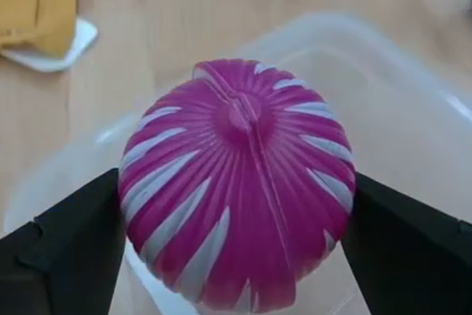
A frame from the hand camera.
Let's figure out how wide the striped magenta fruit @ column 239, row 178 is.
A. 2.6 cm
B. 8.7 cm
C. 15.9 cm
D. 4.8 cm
D
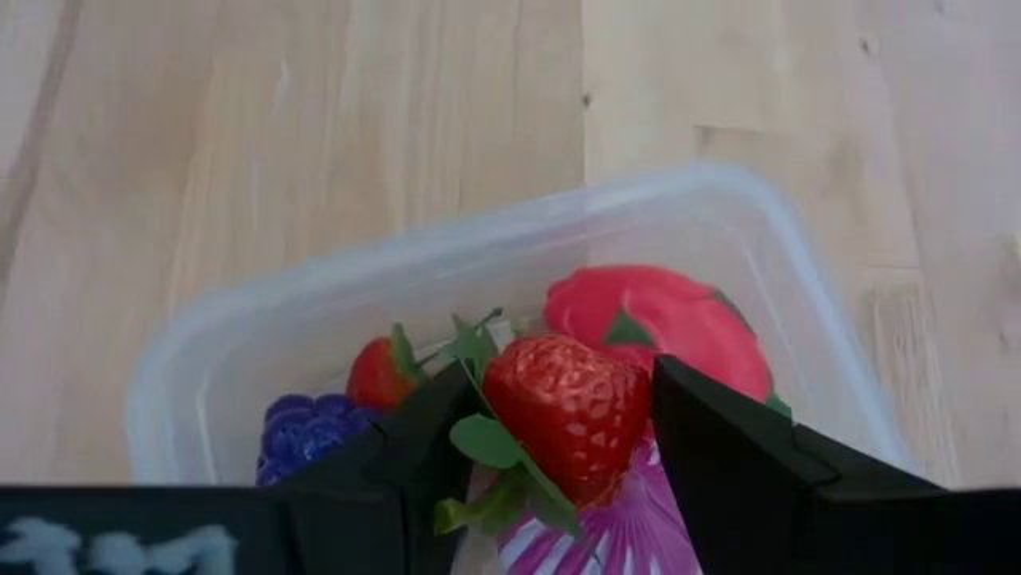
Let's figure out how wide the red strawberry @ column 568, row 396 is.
2.9 cm.
